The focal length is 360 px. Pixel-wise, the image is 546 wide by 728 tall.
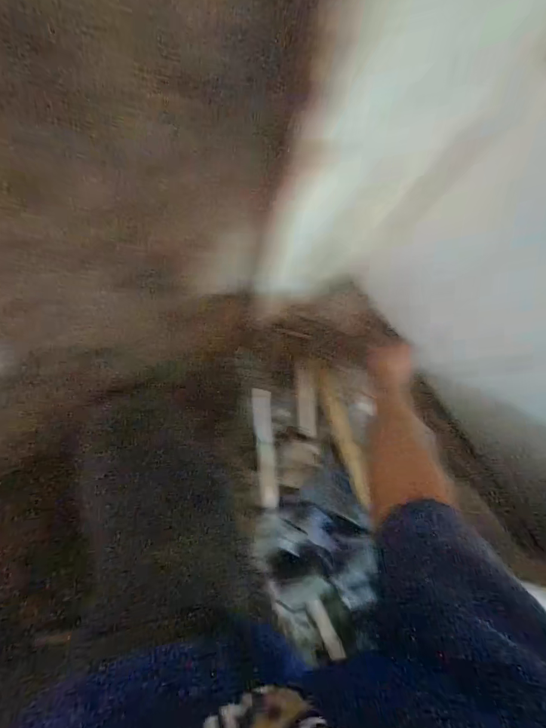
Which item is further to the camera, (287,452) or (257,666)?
(287,452)

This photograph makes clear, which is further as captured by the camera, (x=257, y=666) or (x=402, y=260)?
(x=402, y=260)

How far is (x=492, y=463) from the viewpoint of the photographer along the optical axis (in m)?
0.56

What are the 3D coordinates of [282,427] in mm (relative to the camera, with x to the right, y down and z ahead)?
(17, 119, 681)

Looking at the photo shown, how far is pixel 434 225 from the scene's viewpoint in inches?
23.68

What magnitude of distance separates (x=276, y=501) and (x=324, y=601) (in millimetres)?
187

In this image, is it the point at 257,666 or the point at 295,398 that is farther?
the point at 295,398

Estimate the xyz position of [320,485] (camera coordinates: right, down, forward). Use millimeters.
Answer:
(87, 222, 659)

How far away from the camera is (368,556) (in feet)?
1.98

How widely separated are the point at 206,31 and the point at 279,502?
697mm

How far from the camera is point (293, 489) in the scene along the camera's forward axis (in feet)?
2.17

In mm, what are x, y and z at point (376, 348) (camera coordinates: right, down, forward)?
(193, -30, 676)

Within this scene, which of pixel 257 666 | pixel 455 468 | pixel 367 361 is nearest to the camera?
pixel 257 666

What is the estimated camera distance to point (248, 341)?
671mm

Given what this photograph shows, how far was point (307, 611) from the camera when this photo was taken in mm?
642

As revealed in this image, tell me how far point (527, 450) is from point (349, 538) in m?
0.31

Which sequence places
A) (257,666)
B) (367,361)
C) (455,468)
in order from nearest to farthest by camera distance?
(257,666)
(455,468)
(367,361)

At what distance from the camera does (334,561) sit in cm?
62.9

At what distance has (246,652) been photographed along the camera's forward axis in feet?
1.59

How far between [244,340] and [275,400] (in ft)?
0.42

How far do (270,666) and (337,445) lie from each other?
1.111ft

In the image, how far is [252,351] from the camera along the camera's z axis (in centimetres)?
67.4

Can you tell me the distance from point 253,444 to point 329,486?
0.16 metres
